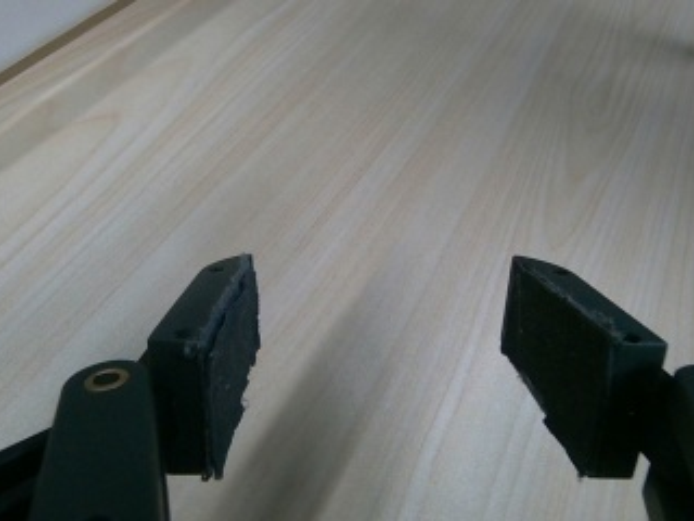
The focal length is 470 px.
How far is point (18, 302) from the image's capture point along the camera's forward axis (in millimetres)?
137

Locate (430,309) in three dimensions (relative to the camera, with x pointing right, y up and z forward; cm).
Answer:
(2.9, -1.7, 16.7)

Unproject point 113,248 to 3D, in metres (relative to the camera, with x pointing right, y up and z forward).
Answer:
(-0.076, 0.004, 0.151)

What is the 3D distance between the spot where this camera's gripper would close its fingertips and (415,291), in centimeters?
5.8

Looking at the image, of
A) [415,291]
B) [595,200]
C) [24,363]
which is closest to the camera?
[24,363]

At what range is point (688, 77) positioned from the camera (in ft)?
0.908

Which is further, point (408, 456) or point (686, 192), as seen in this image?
point (686, 192)

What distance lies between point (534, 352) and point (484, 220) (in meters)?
0.108

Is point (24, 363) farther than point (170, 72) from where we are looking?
No

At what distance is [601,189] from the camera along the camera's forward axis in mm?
215

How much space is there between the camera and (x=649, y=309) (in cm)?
18.8

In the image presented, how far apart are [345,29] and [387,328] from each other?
0.153 m

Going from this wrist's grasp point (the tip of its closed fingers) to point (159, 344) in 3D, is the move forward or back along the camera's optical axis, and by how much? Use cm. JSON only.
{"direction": "back", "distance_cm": 4.5}

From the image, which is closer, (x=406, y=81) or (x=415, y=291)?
(x=415, y=291)

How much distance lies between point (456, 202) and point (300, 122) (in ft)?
0.236

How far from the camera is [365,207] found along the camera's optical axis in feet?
0.595

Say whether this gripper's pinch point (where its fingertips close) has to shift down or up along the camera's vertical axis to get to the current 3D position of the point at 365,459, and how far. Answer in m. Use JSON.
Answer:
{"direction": "down", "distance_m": 0.051}

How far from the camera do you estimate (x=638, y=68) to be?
270 millimetres

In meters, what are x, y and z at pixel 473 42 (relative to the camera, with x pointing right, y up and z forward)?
(0.067, 0.115, 0.248)

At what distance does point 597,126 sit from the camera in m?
0.236

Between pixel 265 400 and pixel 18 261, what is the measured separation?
3.44 inches

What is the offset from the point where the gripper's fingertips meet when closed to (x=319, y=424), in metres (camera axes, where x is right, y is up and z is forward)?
(-0.016, -0.041, 0.027)

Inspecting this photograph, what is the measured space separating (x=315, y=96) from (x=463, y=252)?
0.301 feet

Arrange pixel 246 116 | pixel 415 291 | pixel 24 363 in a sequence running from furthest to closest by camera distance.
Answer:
pixel 246 116 → pixel 415 291 → pixel 24 363

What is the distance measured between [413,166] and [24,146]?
0.144 m

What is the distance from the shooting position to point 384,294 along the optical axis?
6.51 inches

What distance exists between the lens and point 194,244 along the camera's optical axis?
158mm
